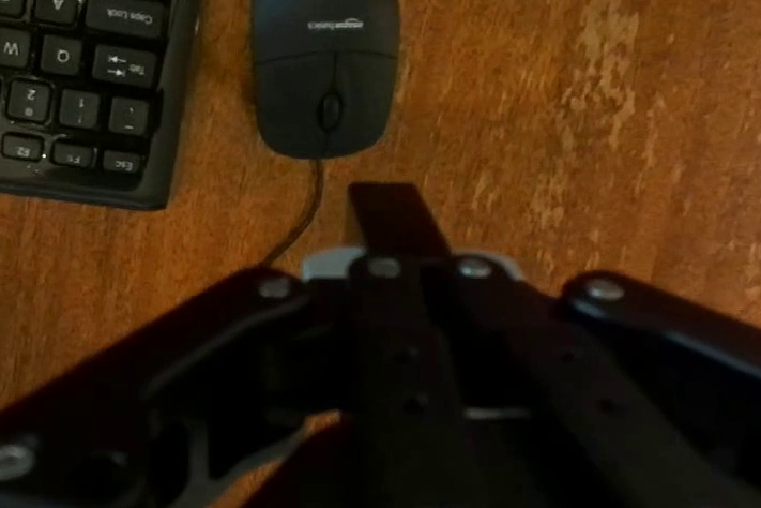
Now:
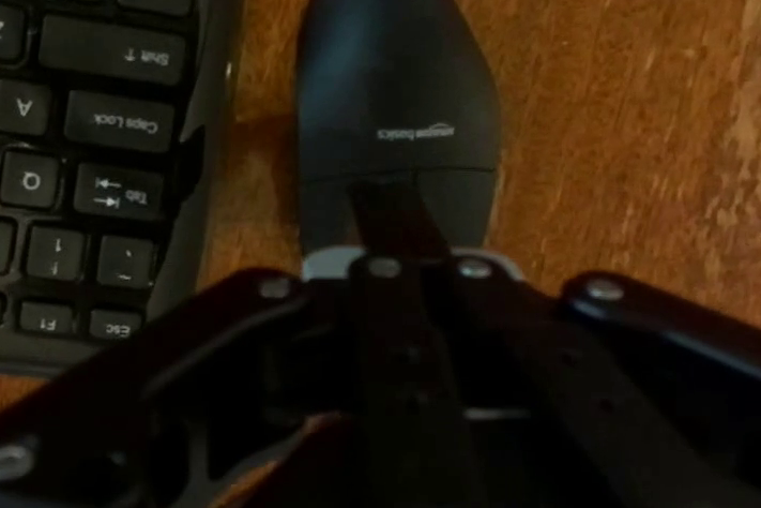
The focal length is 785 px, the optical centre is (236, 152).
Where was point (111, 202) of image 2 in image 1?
[119, 72]
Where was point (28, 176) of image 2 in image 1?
[60, 52]
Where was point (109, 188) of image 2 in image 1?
[118, 62]
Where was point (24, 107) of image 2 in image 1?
[57, 3]
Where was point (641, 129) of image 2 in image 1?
[512, 34]
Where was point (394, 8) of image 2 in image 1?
out of view
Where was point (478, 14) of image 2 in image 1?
out of view
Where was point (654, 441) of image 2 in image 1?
on the gripper
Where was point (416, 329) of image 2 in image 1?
on the gripper
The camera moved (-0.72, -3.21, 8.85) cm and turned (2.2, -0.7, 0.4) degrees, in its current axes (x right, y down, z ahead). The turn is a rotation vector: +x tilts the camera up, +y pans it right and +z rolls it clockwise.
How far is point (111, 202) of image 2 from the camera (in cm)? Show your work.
In image 1: (119, 72)
Lens distortion: small
Without the rotation = (119, 72) rotated by (-2.2, 0.7, -0.4) degrees = (129, 103)
Disparity in y = 103 − 202 = -99 px
Pixels from centre = 103 − 152 = -49 px
Depth = (focal length × move down − pixels from centre × move ahead) ÷ disparity = (785 × (-3.21) − (-49) × 8.85) ÷ (-99) = (-2519.85 − (-433.65)) ÷ (-99) = -2086.2 ÷ (-99) = 21.1 cm
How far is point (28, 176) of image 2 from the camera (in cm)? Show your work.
In image 1: (60, 52)
Lens distortion: small
Without the rotation = (60, 52) rotated by (-2.2, 0.7, -0.4) degrees = (70, 84)
Disparity in y = 84 − 176 = -92 px
Pixels from centre = 84 − 152 = -68 px
Depth = (focal length × move down − pixels from centre × move ahead) ÷ disparity = (785 × (-3.21) − (-68) × 8.85) ÷ (-92) = (-2519.85 − (-601.8)) ÷ (-92) = -1918.05 ÷ (-92) = 20.8 cm
